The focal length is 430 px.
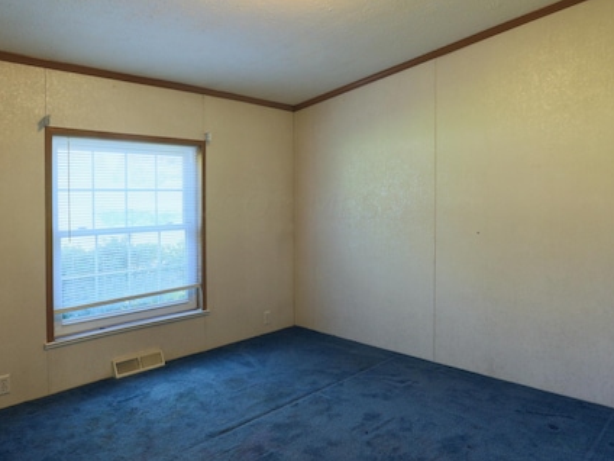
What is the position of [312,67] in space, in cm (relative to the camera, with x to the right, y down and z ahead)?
(4, -147, 382)

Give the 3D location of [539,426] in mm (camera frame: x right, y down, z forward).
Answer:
(1445, 1218, 2866)

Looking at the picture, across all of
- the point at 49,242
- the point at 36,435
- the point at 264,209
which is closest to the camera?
the point at 36,435

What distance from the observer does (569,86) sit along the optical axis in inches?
123

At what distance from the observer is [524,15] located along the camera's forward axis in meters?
3.23

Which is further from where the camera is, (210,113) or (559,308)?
(210,113)

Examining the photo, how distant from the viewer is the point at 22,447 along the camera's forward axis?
99.7 inches

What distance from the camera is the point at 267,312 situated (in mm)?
4792

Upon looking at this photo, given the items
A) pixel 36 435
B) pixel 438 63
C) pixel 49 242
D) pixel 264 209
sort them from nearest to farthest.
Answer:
pixel 36 435
pixel 49 242
pixel 438 63
pixel 264 209

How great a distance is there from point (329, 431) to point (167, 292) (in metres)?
1.93

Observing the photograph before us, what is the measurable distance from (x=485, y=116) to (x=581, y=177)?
32.7 inches

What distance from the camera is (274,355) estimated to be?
413cm

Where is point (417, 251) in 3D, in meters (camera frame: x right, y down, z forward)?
(1.00, 0.18, 4.01)

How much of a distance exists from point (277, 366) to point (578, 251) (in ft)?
8.25

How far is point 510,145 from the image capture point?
3.43 m

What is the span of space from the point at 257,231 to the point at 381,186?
1389mm

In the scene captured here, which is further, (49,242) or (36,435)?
(49,242)

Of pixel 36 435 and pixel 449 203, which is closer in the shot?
pixel 36 435

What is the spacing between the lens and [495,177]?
3518mm

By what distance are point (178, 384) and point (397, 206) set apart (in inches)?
96.1

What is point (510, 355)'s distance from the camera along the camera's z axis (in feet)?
11.6

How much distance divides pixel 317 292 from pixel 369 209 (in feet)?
3.82

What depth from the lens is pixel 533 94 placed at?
329 centimetres
